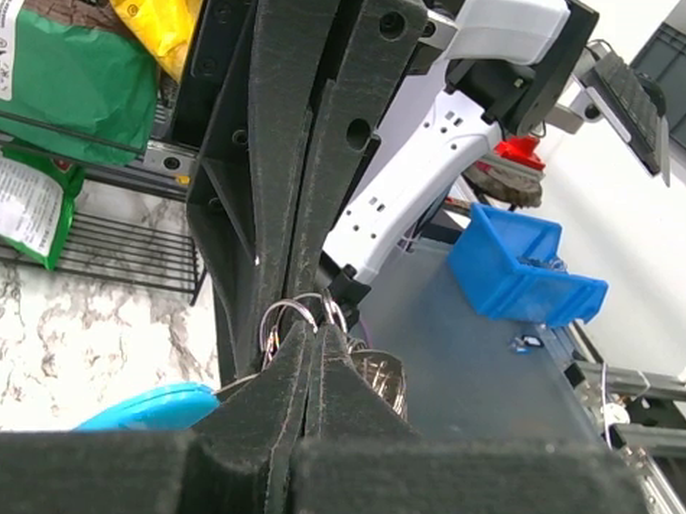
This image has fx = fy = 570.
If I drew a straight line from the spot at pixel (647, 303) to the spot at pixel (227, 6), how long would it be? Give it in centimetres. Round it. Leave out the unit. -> 254
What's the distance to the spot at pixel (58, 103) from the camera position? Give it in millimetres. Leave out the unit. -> 466
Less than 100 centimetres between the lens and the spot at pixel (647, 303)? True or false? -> False.
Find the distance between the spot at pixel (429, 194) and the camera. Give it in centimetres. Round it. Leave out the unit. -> 53
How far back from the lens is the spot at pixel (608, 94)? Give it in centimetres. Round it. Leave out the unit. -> 68
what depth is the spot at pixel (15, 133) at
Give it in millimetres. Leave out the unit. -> 479
